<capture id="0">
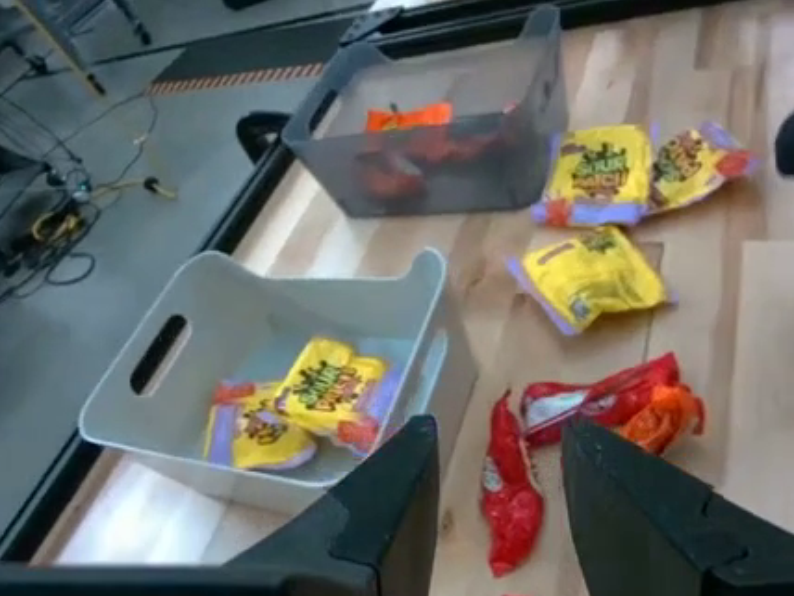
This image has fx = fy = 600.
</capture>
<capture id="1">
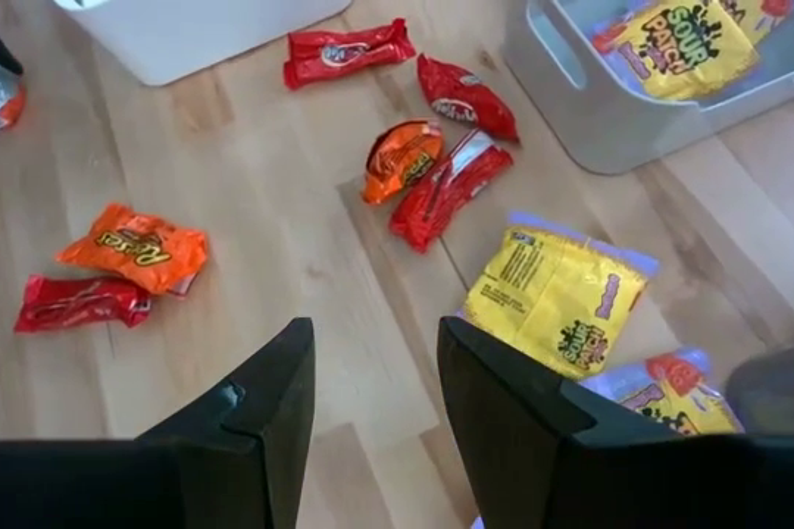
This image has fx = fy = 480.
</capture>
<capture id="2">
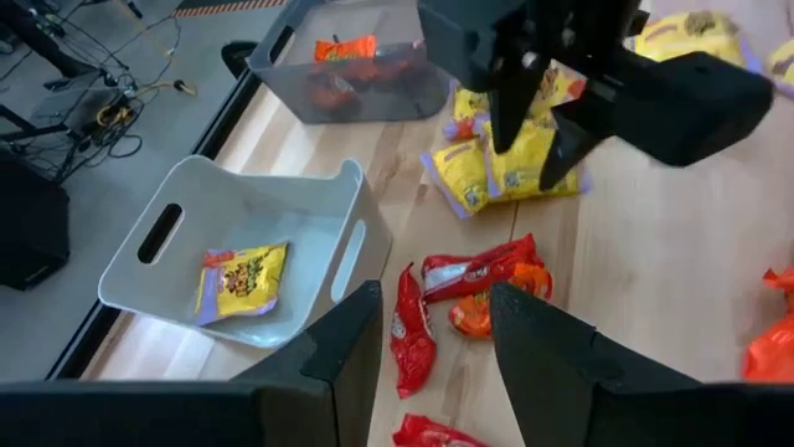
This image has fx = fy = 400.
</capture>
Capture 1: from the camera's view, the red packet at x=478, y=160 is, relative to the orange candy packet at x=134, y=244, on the right.
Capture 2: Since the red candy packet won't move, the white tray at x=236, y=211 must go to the right in the image to meet it.
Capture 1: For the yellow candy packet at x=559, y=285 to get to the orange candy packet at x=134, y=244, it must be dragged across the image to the left.
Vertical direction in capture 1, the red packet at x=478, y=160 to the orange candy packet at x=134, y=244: down.
